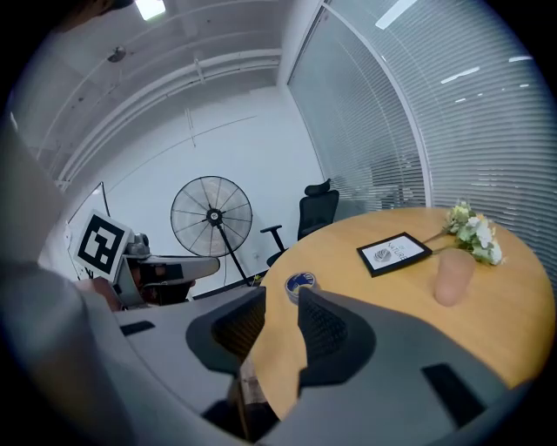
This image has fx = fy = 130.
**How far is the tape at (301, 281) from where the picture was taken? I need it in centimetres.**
37.3cm.

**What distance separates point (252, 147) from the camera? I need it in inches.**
58.7in.

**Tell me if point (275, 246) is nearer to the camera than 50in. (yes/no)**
No.

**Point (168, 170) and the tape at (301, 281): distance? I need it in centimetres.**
201.4cm.

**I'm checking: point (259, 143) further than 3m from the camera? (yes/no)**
No.

